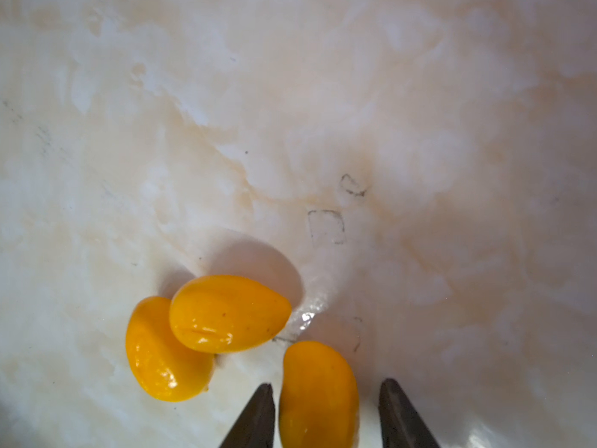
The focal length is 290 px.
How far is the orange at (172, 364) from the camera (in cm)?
10.0
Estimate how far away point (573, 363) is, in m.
0.081
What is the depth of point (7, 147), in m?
0.138
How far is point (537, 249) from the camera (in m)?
0.080
